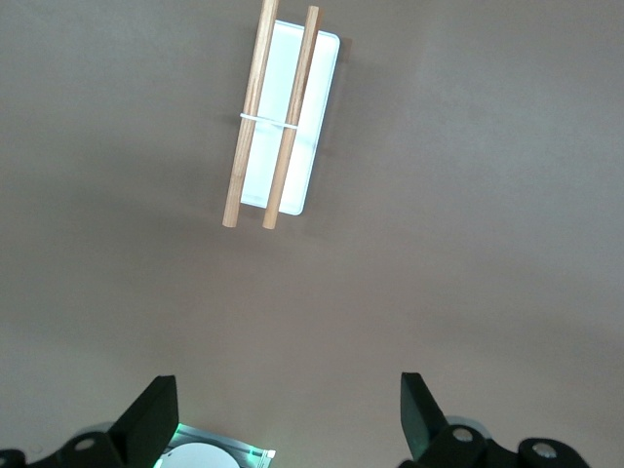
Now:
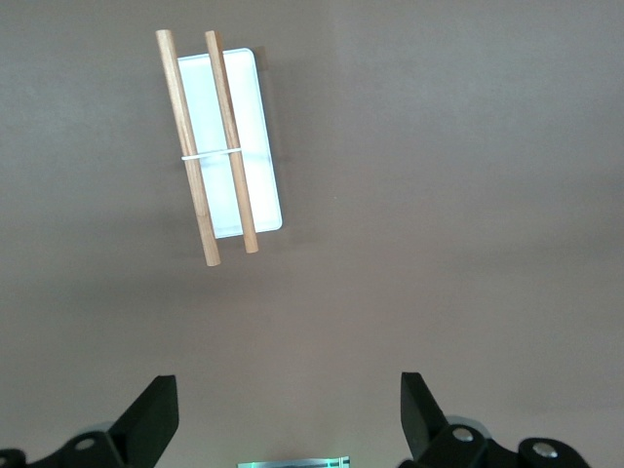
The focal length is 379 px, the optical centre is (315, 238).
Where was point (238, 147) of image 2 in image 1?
[295, 125]
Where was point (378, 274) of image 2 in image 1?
[371, 293]
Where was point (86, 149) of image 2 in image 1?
[144, 68]
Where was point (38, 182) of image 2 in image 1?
[85, 80]
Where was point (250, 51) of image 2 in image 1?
[338, 39]
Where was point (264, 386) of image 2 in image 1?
[222, 356]
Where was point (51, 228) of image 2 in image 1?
[80, 129]
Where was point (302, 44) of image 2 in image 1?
[388, 52]
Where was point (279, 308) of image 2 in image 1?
[266, 289]
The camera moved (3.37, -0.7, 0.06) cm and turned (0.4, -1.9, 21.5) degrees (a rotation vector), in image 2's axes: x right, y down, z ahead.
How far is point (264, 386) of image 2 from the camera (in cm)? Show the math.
Match in image 1: (222, 356)
Lens distortion: small
Without the rotation = (222, 356) rotated by (-0.4, 1.9, -21.5) degrees = (285, 382)
Disparity in x = 285 − 264 = 21 px
Pixels from centre = 285 − 315 = -30 px
Depth = (focal length × move right − pixels from centre × move ahead) ÷ disparity = (379 × 3.37 − (-30) × 0.06) ÷ 21 = (1277.23 − (-1.8)) ÷ 21 = 1279.03 ÷ 21 = 60.9 cm
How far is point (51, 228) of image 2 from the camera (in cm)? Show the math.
Match in image 1: (80, 129)
Lens distortion: small
Without the rotation = (80, 129) rotated by (-0.4, 1.9, -21.5) degrees = (75, 223)
Disparity in x = 75 − 51 = 24 px
Pixels from centre = 75 − 315 = -240 px
Depth = (focal length × move right − pixels from centre × move ahead) ÷ disparity = (379 × 3.37 − (-240) × 0.06) ÷ 24 = (1277.23 − (-14.4)) ÷ 24 = 1291.63 ÷ 24 = 53.8 cm
